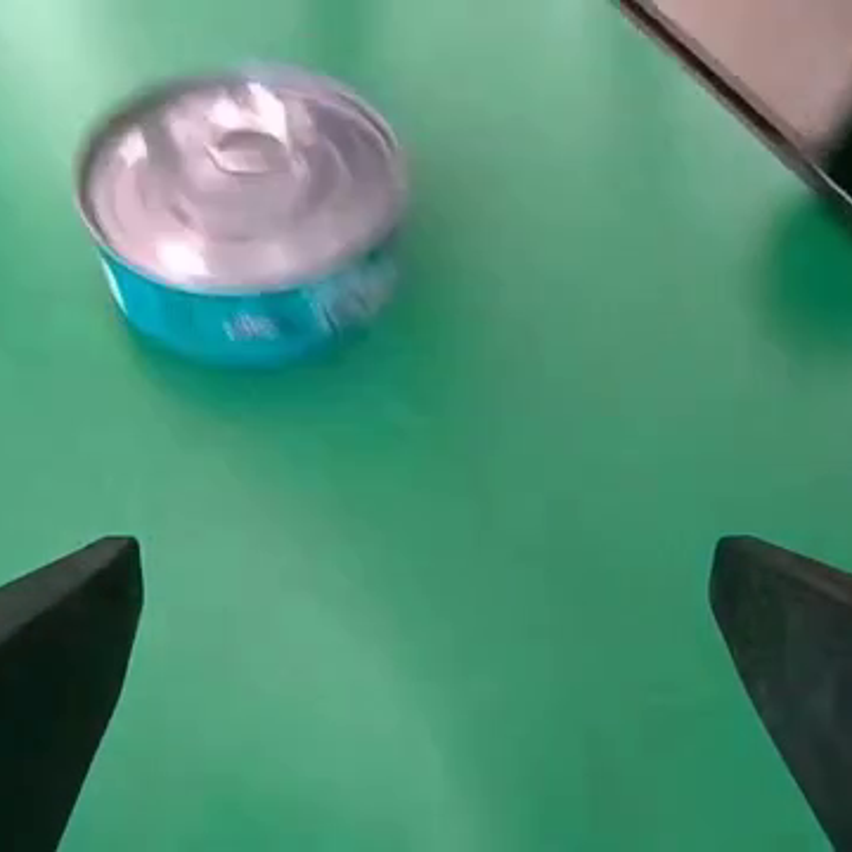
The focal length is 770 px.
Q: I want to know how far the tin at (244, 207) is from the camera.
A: 19.4 cm
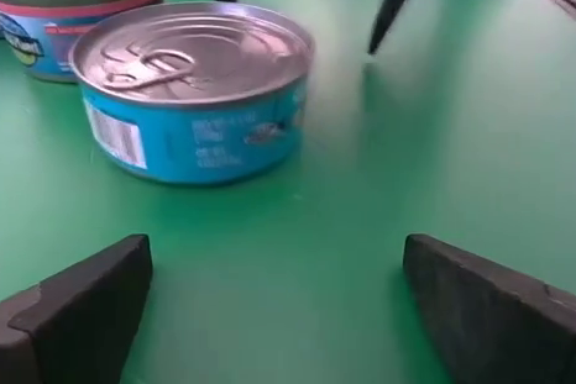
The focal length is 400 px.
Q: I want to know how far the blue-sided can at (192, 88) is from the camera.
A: 12.4 cm
